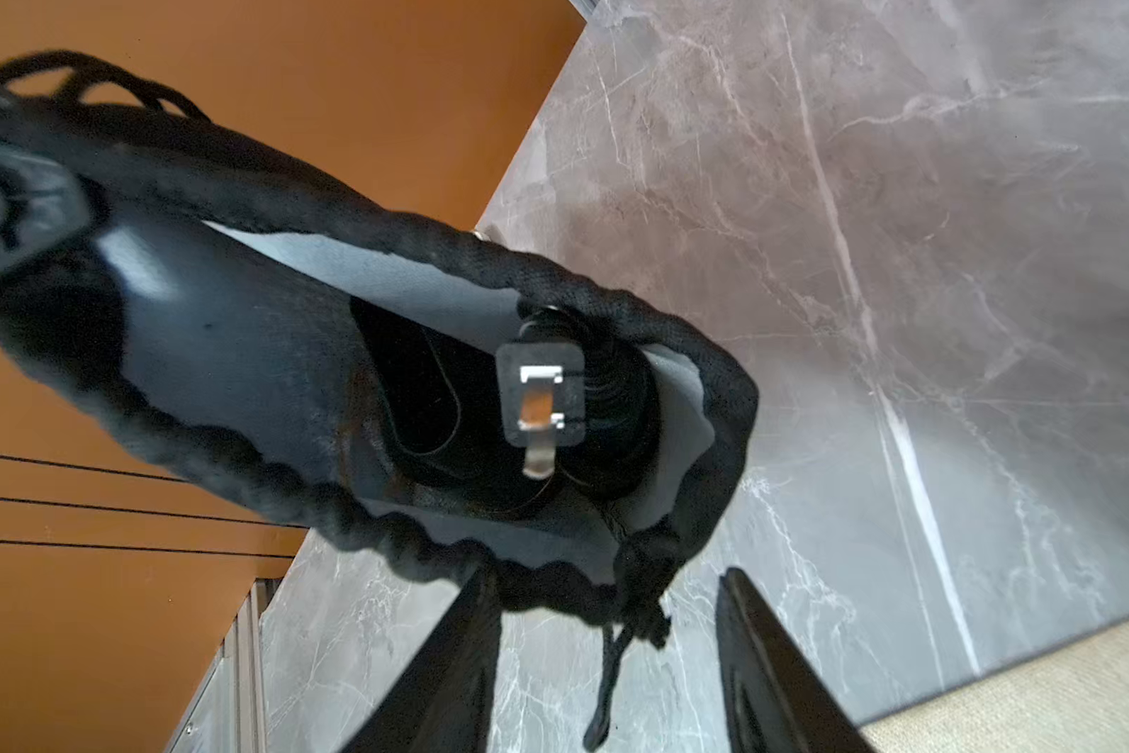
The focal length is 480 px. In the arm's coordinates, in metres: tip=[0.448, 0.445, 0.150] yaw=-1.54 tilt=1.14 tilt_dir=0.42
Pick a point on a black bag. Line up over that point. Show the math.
Black bag: pixel (165, 310)
Spot straight below the gripper: (824, 611)
Error right in the image ≈ -0.067 m
Error up in the image ≈ 0.051 m
Image right, in the arm's axes = (cos(yaw), sin(yaw)) = (cos(-1.54), sin(-1.54)) = (0.031, -1.000)
Image up, in the arm's axes = (-sin(yaw), cos(yaw)) = (1.000, 0.031)
Move = error right * image right + error up * image up = -0.067 * (0.031, -1.000) + 0.051 * (1.000, 0.031) = (0.049, 0.069) m
Goal = tip + move = (0.448, 0.445) + (0.049, 0.069) = (0.497, 0.514) m
Length of the move = sqrt(0.049^2 + 0.069^2) = 0.085 m
Lined up to begin with (within 0.02 m)? 0.085 >= 0.02, so no
